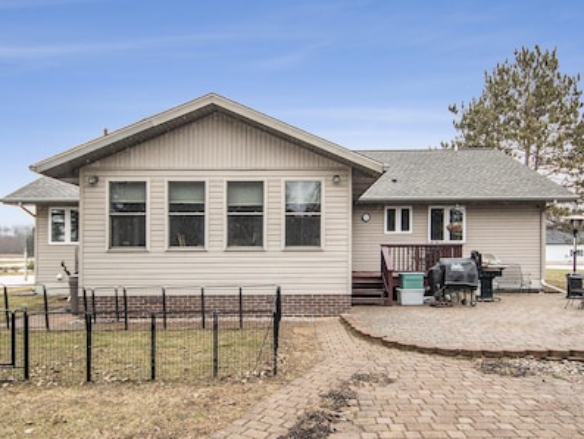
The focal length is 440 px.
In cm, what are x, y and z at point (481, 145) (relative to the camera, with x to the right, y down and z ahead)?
(951, -370, 2211)

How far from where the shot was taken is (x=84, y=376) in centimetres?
544

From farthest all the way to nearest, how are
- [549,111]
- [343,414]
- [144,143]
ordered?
[549,111] → [144,143] → [343,414]

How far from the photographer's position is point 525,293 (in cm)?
1314

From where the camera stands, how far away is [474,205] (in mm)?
13695

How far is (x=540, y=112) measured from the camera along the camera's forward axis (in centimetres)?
2046

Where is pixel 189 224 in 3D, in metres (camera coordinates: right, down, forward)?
(-2.27, 0.12, 9.84)

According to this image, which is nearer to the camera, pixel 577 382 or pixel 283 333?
pixel 577 382

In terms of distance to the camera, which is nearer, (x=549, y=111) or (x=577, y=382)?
(x=577, y=382)

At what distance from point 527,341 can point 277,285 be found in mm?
5005

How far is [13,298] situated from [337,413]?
13.4 metres

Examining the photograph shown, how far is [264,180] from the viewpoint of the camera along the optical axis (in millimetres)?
9799

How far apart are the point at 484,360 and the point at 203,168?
6681 mm

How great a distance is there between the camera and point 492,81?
2234 centimetres

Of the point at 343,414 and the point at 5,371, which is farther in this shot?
the point at 5,371

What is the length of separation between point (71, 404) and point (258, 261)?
18.6 feet

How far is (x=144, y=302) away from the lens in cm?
978

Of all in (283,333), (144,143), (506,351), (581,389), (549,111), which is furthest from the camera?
(549,111)

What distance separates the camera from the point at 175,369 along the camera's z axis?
5.69 m

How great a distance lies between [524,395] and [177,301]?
724cm

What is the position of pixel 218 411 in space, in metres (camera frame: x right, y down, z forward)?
(-0.69, 1.81, 4.12)

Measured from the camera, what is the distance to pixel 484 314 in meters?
9.35

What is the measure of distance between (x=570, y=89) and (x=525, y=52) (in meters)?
2.81
